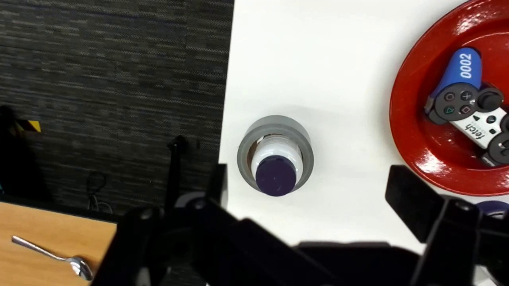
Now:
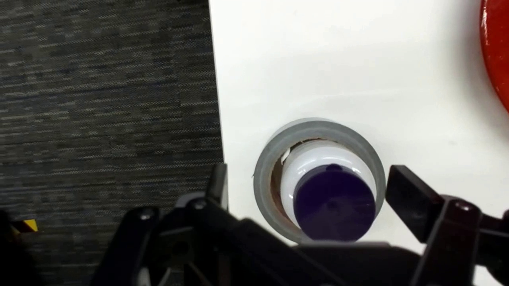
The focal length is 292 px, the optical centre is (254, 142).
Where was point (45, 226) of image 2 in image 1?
[47, 129]
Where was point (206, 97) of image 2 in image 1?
[211, 45]
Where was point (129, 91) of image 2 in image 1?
[139, 23]
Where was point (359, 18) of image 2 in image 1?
[327, 60]
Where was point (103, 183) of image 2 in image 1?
[105, 102]
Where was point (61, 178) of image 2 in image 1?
[66, 90]
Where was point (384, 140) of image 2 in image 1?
[324, 139]
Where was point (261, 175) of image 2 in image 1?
[243, 148]
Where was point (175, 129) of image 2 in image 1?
[177, 68]
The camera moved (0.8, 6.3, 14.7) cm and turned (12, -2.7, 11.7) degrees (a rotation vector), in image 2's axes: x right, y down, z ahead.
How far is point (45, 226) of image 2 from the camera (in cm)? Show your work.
In image 1: (47, 129)
Lens distortion: small
Corrected for the turn = (47, 129) rotated by (-12, 2.7, -11.7) degrees = (70, 231)
Disparity in x = 70 − 45 = 25 px
Pixels from centre = 70 − 254 = -184 px
Depth = (focal length × move right − pixels from centre × move ahead) / disparity = (292 × 0.8 − (-184) × 14.7) / 25 = (233.6 − (-2704.8)) / 25 = 2938.4 / 25 = 117.5 cm
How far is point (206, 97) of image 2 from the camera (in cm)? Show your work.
In image 1: (211, 45)
Lens distortion: small
Corrected for the turn = (211, 45) rotated by (-12, 2.7, -11.7) degrees = (215, 118)
Disparity in y = 118 − 97 = 21 px
Pixels from centre = 118 − 142 = -24 px
Depth = (focal length × move down − pixels from centre × move ahead) / disparity = (292 × 6.3 − (-24) × 14.7) / 21 = (1839.6 − (-352.8)) / 21 = 2192.4 / 21 = 104.4 cm
